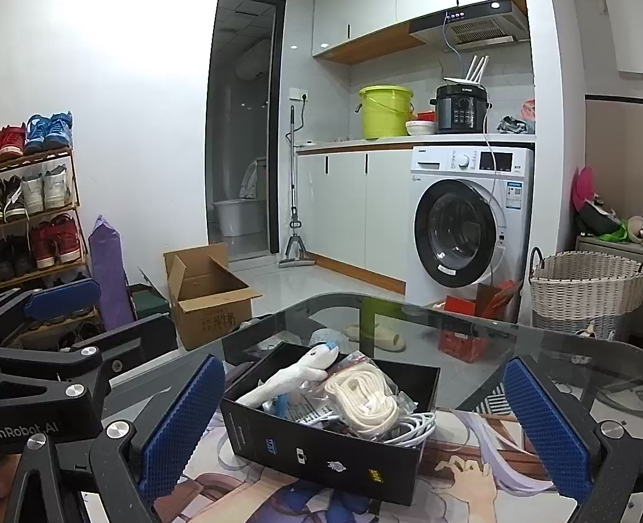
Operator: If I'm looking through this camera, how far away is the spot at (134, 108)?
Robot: Its depth is about 1.29 m.
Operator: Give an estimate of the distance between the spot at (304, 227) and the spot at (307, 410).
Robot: It comes to 2.38 m.
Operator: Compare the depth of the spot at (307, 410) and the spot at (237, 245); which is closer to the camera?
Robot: The spot at (307, 410) is the nearer one.
